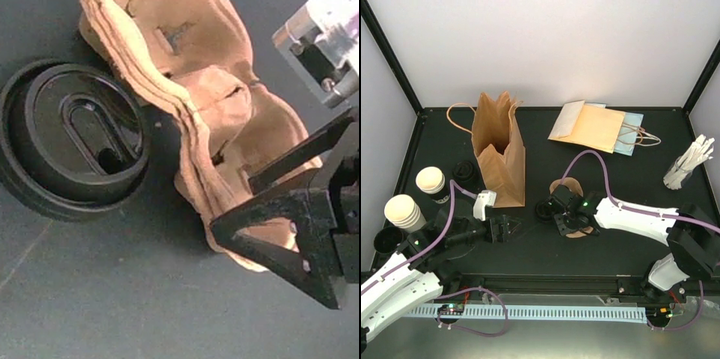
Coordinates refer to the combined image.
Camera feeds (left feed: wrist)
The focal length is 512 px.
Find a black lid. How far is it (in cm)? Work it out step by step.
Position in the image: (70, 139)
Edge pixels: (68, 63), (68, 219)
Span in the image = 219 - 63 = 156 px
Physical span: about 8.2 cm
Depth = focal length * physical span / span in the image = 512 * 8.2 / 156 = 26.9 cm
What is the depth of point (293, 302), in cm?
37.9
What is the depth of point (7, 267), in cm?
24.6
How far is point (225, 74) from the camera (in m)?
0.305
